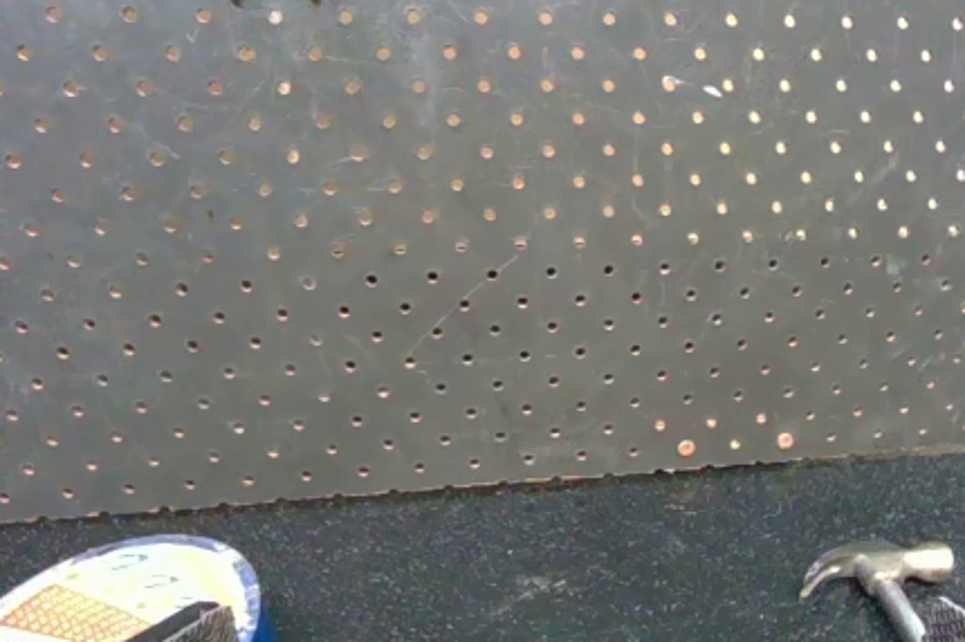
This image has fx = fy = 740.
If I poke the small hammer at (883, 562) on its left side, will it slide toward the centre of the photo?
Answer:
no
Which way should I push the tape roll at (104, 593) to get it closer to the small hammer at (883, 562): right or left, from the camera's view?
Answer:
right
If the image were flipped top to bottom before planning, on which side, left or right, would the tape roll at (104, 593) appear?
Answer:
left
